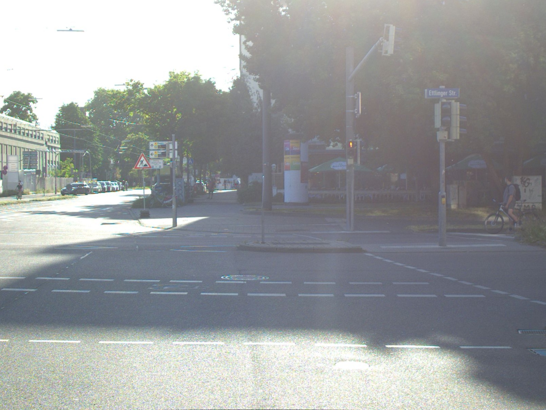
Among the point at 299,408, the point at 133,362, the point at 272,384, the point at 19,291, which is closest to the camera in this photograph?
the point at 299,408

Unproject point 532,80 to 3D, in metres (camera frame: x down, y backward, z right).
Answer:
(-4.56, -43.24, 9.54)

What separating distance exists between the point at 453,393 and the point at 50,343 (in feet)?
13.8

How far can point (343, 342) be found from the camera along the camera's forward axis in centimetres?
1190

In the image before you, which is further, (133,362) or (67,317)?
(67,317)

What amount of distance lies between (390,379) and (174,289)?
25.1ft

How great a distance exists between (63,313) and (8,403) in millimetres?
5703

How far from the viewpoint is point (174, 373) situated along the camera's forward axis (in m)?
9.74

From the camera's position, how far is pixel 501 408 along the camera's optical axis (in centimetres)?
852

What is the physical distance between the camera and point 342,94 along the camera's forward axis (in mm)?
47739

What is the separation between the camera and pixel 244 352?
36.4 feet

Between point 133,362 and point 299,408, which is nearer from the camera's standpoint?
point 299,408

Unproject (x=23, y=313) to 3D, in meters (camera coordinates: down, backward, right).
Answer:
(1.27, -13.76, -2.94)

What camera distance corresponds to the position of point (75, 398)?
28.2 feet

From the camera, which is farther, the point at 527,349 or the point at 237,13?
the point at 237,13

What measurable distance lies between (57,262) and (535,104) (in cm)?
3168

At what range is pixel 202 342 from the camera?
459 inches

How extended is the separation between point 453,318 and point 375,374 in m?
4.39

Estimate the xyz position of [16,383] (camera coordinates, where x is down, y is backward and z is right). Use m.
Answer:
(1.38, -9.12, -2.01)

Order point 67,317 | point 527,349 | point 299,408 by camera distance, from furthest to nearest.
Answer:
point 67,317, point 527,349, point 299,408

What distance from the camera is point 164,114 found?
79.1m

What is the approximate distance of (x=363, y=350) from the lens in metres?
11.3

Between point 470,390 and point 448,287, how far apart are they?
863 centimetres
